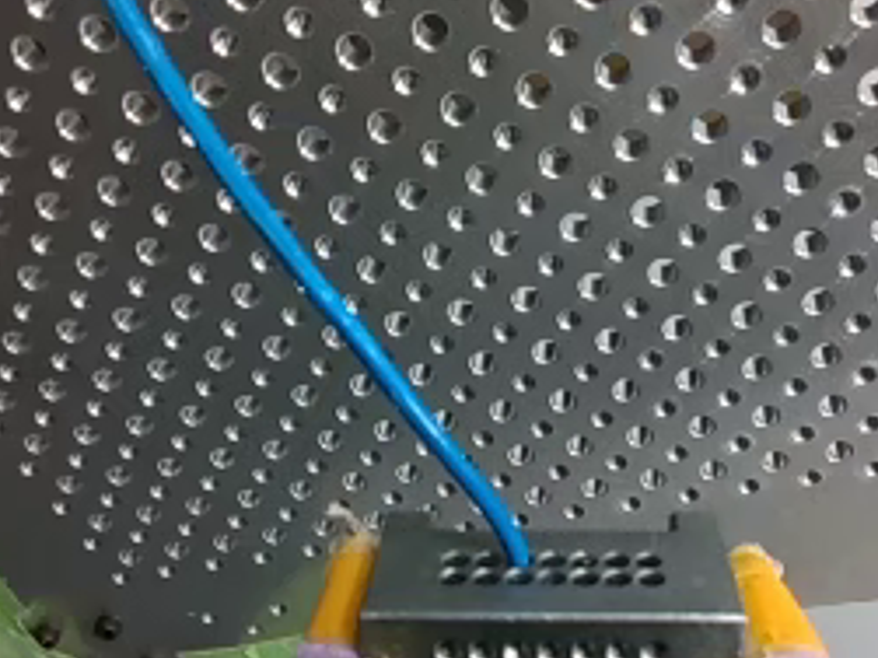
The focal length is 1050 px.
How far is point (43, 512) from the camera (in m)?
0.385
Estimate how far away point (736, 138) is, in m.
0.267
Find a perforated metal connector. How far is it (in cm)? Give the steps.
Location: (620, 614)
Endpoints: (369, 600), (736, 600)
Span in the image = 736 − 369 = 367 px
Physical span ≈ 3.9 cm
Depth = focal length × physical span ÷ span in the image = 1050 × 3.9 ÷ 367 = 11.2 cm
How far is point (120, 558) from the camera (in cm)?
39.9
